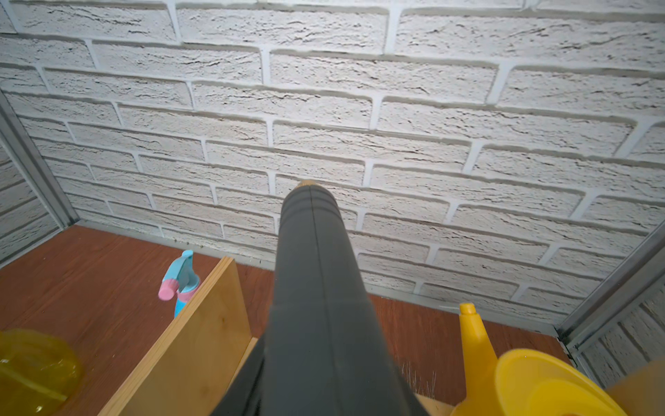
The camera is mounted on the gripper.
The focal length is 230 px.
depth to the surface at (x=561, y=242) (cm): 37.8
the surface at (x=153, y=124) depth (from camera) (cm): 44.8
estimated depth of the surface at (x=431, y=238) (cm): 43.1
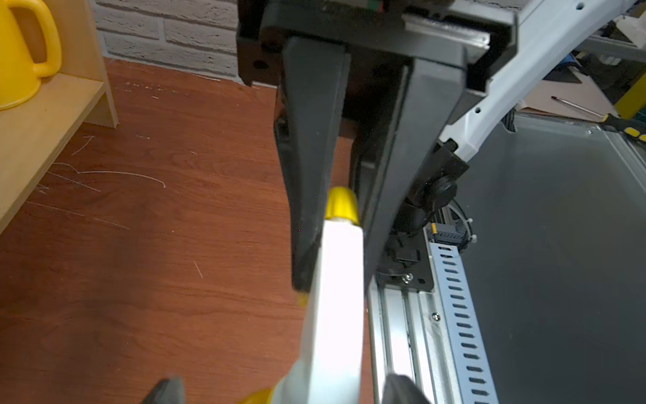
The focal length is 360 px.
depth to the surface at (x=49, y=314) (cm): 34.7
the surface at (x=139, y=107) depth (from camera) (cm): 54.3
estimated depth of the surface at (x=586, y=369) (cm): 44.9
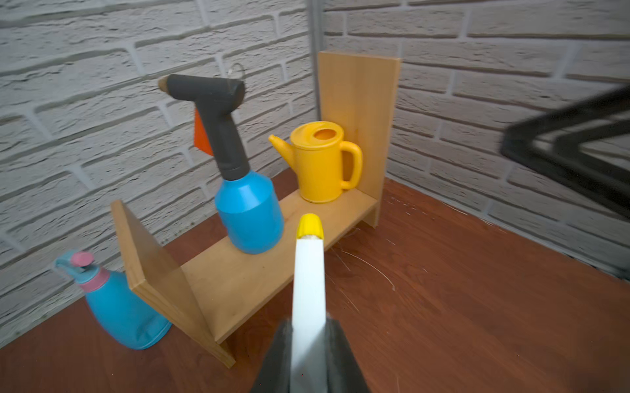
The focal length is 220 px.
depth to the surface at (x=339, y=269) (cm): 42.6
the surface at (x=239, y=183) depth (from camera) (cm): 30.7
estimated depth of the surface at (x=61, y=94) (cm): 34.5
